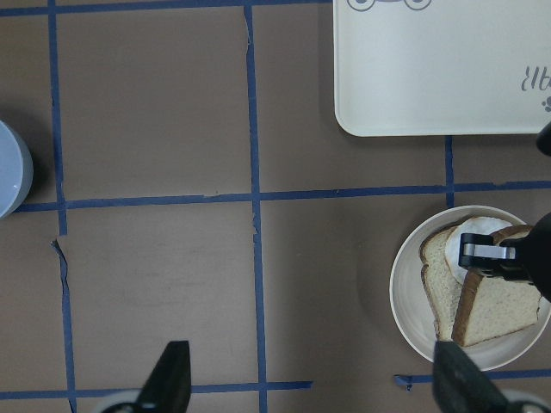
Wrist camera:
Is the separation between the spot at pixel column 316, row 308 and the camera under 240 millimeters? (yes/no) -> No.
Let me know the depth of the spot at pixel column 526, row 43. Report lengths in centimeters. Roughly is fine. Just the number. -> 49
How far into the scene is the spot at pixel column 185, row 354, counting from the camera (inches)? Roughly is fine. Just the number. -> 5
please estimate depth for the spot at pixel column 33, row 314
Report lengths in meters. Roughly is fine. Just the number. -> 0.50
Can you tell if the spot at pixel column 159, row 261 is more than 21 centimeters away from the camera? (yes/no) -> Yes.
